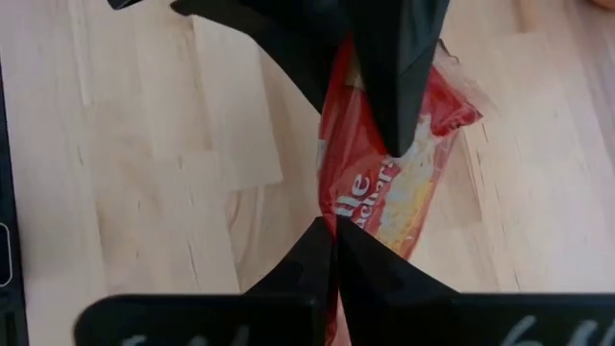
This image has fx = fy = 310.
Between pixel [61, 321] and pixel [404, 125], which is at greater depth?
pixel [61, 321]

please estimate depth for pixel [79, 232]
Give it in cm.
approx. 22.5 centimetres

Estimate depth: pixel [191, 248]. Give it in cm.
approx. 22.6 centimetres

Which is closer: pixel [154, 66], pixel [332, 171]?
pixel [332, 171]

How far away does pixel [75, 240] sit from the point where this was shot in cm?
approx. 22.4 centimetres

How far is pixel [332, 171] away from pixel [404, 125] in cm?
approx. 2.7 centimetres

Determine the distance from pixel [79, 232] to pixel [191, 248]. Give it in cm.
approx. 8.3 centimetres

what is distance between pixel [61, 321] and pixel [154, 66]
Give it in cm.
approx. 19.6 centimetres

